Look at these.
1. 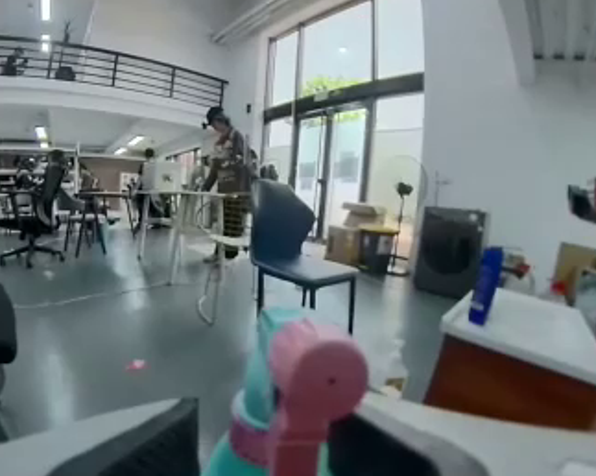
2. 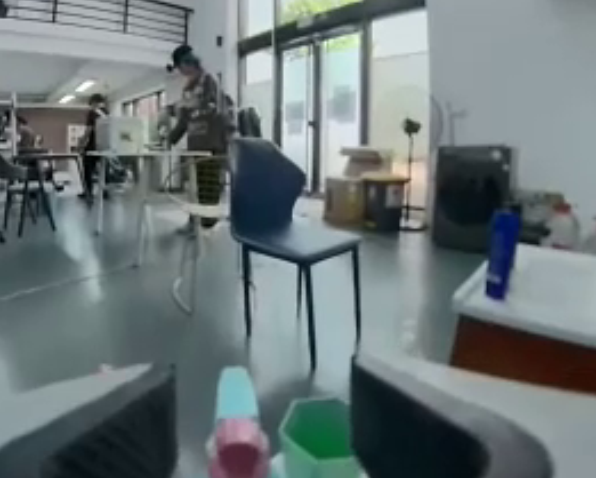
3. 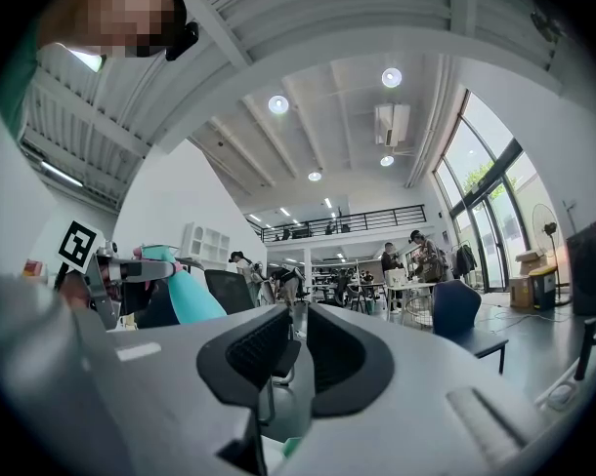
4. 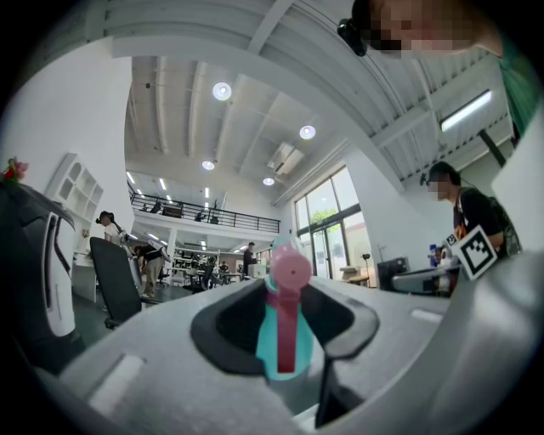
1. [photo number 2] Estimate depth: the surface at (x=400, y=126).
378 cm
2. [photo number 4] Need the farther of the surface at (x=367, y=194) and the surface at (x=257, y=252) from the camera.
The surface at (x=257, y=252)
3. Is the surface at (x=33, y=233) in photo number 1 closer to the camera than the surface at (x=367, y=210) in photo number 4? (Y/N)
Y
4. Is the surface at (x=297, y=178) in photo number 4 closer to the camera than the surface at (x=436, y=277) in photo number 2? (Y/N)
N
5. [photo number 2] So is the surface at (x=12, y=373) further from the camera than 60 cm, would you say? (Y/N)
Y
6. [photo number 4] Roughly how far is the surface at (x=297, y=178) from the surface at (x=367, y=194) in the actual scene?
317 cm
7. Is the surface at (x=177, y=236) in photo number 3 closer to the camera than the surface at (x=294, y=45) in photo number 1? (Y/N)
Y
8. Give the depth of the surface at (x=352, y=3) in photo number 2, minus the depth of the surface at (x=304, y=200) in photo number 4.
-235 cm
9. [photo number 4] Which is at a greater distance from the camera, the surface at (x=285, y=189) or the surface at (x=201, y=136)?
The surface at (x=285, y=189)
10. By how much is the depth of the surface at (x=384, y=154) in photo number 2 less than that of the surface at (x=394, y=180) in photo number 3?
153 cm
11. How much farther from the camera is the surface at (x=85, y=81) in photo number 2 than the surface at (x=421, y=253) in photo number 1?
251 cm
